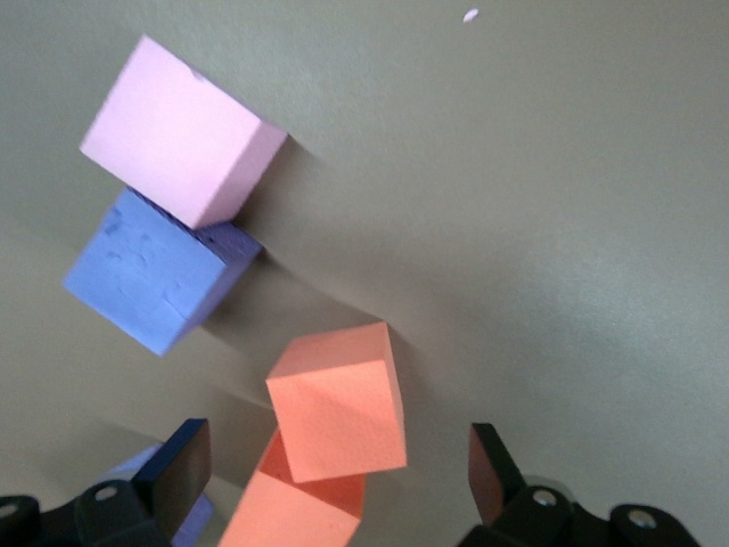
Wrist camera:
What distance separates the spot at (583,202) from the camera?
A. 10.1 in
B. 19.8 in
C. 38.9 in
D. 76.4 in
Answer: A
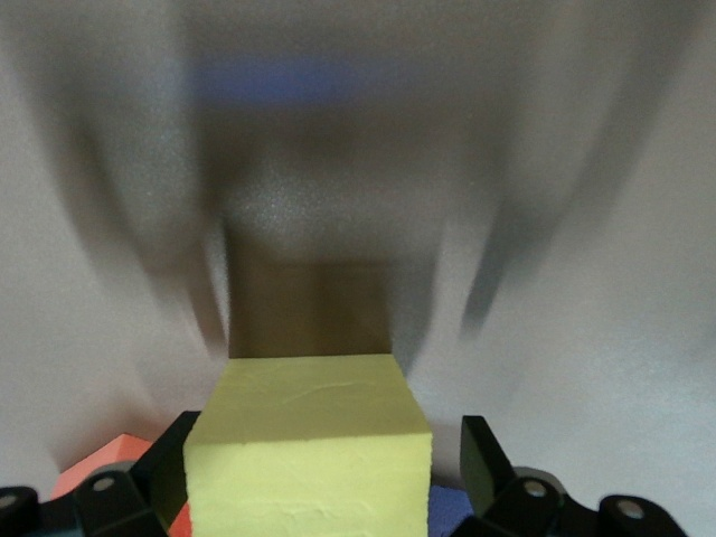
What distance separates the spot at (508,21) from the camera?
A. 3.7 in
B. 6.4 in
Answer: A
